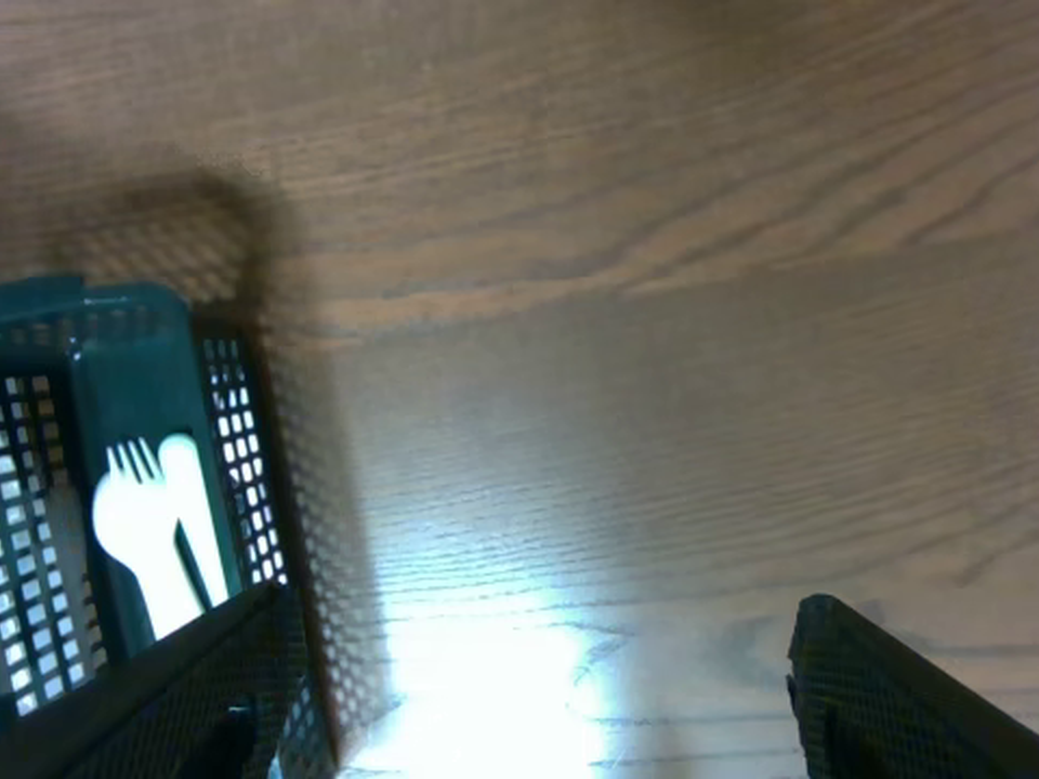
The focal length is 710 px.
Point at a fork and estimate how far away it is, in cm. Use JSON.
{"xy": [130, 509], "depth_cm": 37.1}
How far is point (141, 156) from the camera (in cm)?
37.2
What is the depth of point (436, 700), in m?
0.384
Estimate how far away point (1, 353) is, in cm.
32.8
